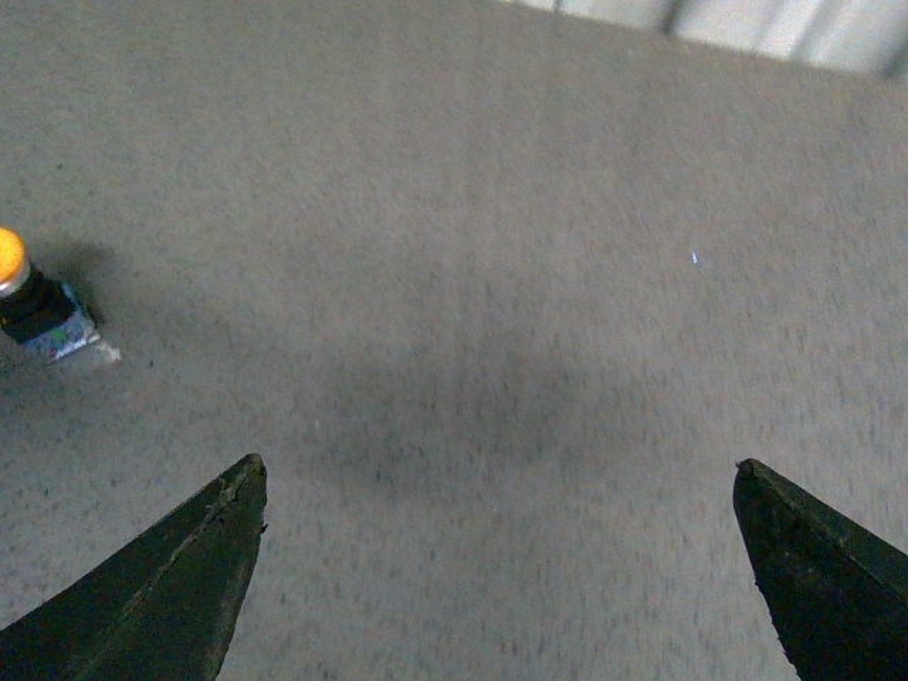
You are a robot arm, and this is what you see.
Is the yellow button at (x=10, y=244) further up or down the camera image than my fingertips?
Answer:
up
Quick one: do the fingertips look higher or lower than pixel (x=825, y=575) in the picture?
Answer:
higher
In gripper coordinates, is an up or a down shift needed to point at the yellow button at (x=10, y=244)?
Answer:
down
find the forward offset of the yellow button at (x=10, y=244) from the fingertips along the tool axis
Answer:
7.0 inches
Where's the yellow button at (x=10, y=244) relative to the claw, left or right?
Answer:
left
